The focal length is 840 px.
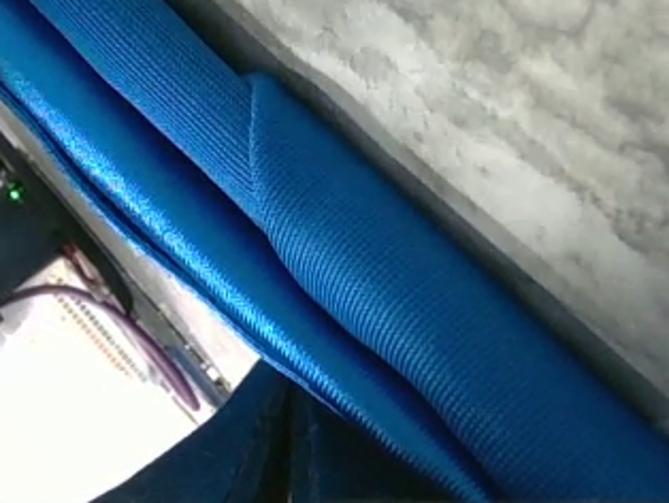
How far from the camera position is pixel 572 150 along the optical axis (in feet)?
0.194

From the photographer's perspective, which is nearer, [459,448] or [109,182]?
[459,448]

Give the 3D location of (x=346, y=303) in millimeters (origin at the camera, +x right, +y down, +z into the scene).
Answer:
(1, 5, 84)

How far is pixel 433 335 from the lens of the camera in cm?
7.9

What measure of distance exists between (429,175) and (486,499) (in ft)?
0.103

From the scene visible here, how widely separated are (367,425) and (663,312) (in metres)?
0.038

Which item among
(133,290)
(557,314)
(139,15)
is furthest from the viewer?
(133,290)

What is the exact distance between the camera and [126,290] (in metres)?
0.521

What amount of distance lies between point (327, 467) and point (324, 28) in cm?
4.6

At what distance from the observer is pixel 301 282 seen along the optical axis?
0.298 feet

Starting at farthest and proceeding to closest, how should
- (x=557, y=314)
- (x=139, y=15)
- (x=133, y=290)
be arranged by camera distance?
(x=133, y=290) > (x=139, y=15) > (x=557, y=314)

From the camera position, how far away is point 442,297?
3.15 inches

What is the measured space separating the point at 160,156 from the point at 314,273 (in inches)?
1.12

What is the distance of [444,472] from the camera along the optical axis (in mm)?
83

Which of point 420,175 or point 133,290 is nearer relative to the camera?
point 420,175

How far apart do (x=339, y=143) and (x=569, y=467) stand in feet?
0.131

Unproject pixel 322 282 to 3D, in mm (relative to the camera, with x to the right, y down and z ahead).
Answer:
(-1, 3, 86)

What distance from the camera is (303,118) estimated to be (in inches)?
3.59

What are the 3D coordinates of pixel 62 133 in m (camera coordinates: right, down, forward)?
(-0.036, -0.015, 0.109)

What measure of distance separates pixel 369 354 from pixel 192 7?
49 millimetres

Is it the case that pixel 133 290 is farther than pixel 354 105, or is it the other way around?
pixel 133 290

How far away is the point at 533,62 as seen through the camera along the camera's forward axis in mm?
57

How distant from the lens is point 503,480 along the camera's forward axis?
0.077 metres
